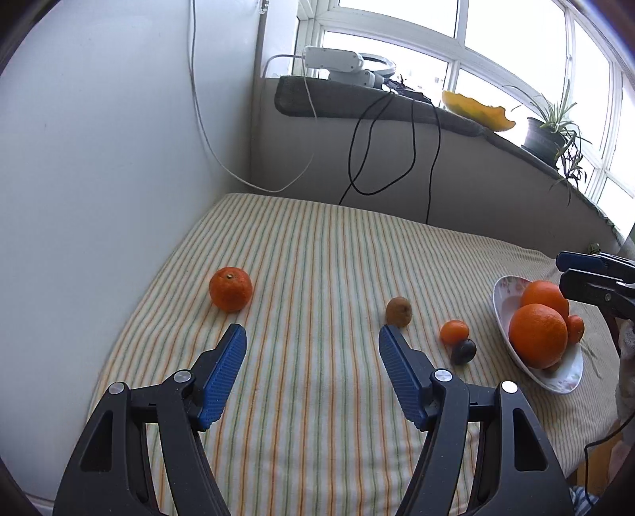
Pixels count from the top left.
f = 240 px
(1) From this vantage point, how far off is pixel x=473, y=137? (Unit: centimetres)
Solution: Depth: 37.1cm.
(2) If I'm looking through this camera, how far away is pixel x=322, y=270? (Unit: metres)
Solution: About 0.255m.
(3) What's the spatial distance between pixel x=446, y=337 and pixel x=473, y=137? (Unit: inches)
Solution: Approximately 16.7in.
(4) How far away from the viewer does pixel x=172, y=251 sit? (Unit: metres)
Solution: The depth is 0.249m.
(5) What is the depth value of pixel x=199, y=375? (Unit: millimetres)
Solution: Close to 73mm.
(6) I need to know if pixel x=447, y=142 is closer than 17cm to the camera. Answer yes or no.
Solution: no
